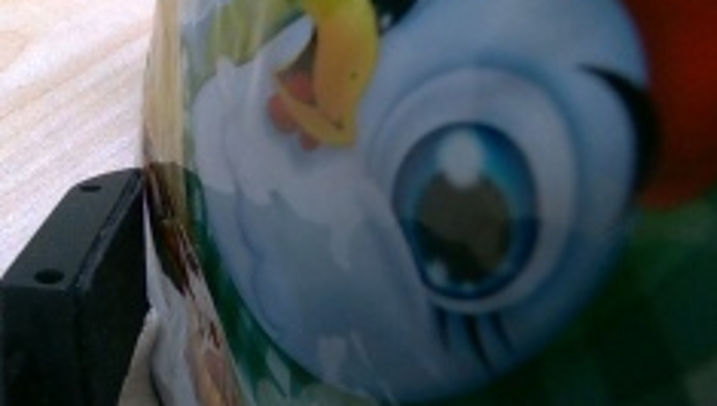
Any idea how far point (367, 264) is from point (224, 96)?
a. 26 millimetres
b. 16 millimetres
c. 10 millimetres
a
How much larger is the depth of point (224, 96) than that of point (590, 29)?
a. 13 millimetres
b. 7 millimetres
c. 25 millimetres
c
Tell me the distance from the camera to point (83, 361).
a. 140 millimetres
b. 70 millimetres
b
What distance separates point (196, 343) from the camera?
a. 83 millimetres
b. 19 millimetres
c. 9 millimetres
d. 40 millimetres
a
Let me know the depth of point (215, 80).
a. 73 millimetres
b. 40 millimetres
a
